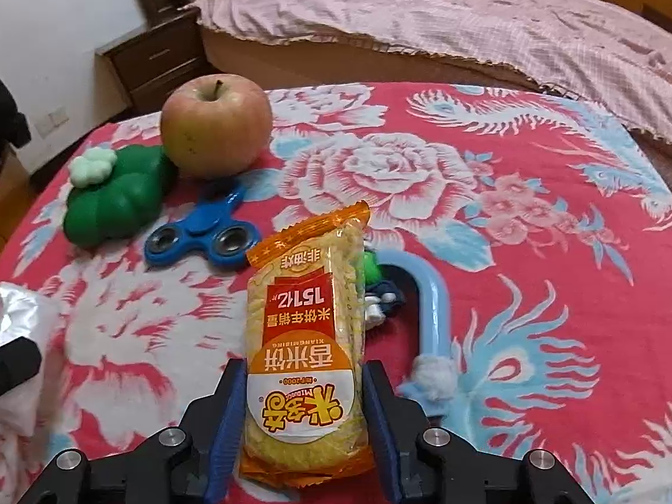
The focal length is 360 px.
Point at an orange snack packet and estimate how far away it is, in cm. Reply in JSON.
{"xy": [308, 362], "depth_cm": 10.9}
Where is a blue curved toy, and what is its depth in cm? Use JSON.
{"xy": [426, 308], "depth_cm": 12.6}
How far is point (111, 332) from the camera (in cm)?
16.8
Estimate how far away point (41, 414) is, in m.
0.144
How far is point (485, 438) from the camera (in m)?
0.109
